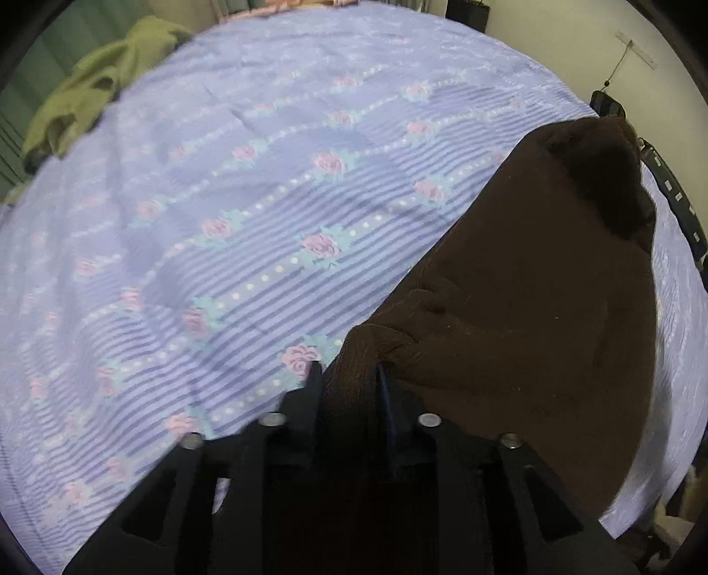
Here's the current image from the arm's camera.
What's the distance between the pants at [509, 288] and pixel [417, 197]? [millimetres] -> Estimated: 87 millimetres.
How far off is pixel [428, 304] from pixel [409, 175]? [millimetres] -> Estimated: 106 millimetres.
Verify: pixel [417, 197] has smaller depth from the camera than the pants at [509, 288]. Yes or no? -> no
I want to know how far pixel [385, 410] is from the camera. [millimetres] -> Approximately 86 millimetres.
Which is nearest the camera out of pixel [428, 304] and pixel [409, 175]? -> Pixel [428, 304].
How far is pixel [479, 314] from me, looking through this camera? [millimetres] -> Estimated at 127 millimetres.
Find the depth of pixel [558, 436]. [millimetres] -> 105 millimetres, roughly.
